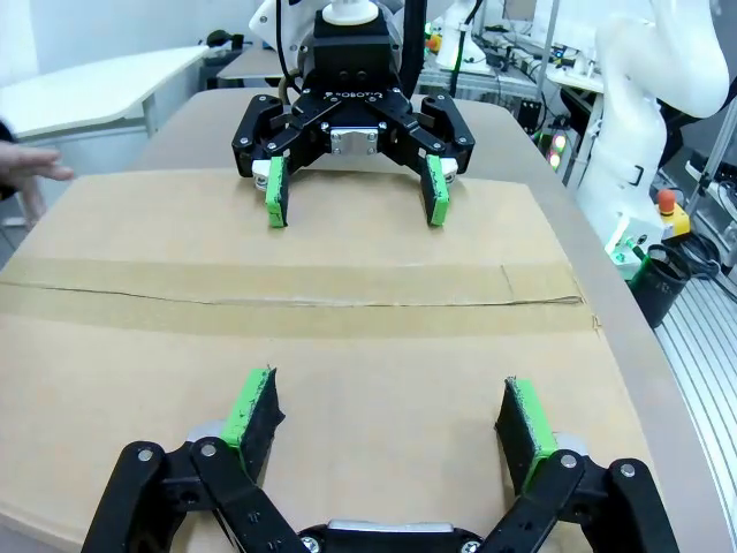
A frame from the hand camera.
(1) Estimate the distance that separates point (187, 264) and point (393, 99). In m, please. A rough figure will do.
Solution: 0.17 meters
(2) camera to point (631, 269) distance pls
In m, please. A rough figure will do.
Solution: 0.57 meters
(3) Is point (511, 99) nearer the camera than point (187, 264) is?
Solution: no
